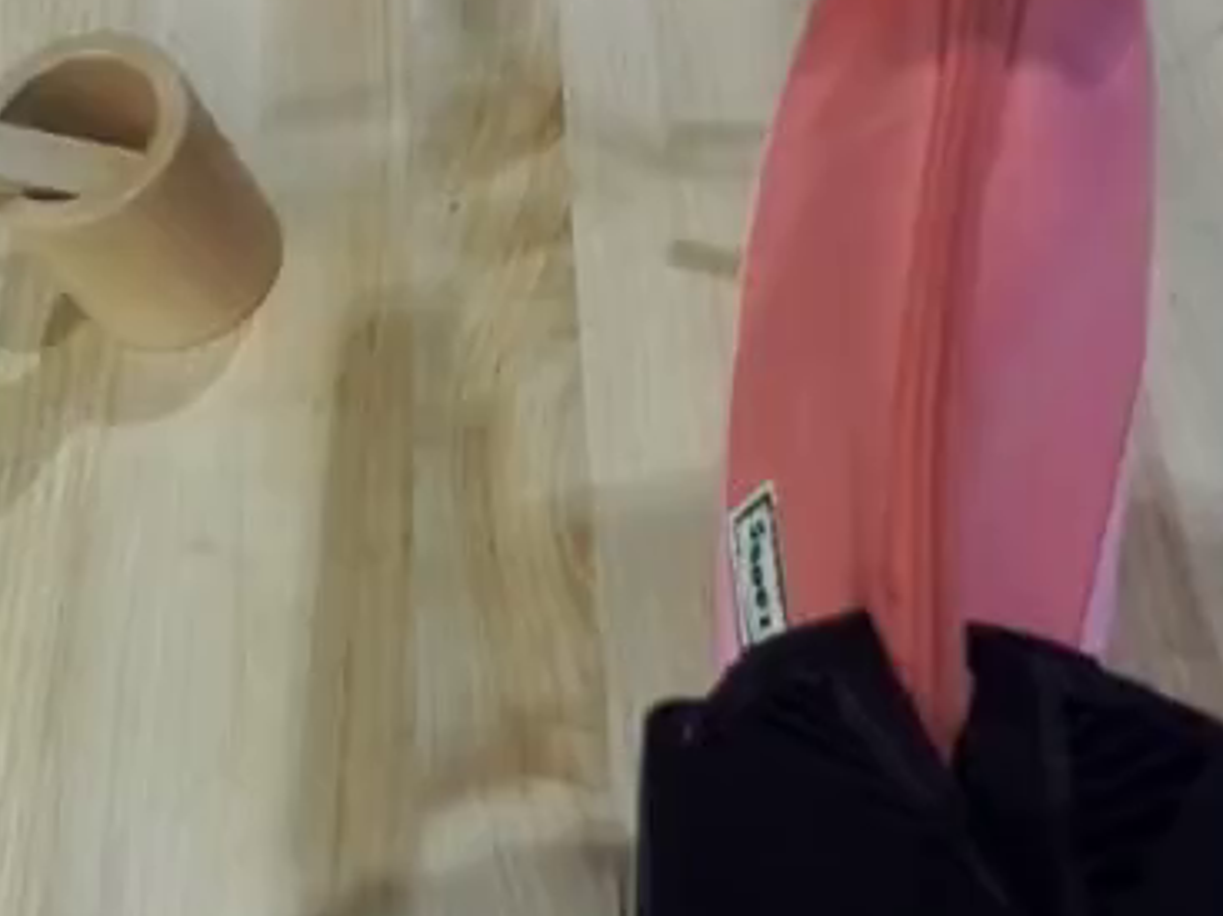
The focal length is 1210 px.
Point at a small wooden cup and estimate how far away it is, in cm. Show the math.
Location: (164, 248)
Endpoints: (36, 255), (219, 133)
Span in the image = √((219 - 36)² + (255 - 133)²) = 220 px
Real span ≈ 5.3 cm
Depth = focal length × real span / span in the image = 1210 × 5.3 / 220 = 29.1 cm
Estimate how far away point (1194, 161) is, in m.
0.313
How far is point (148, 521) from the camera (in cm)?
31.8
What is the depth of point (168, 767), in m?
0.293
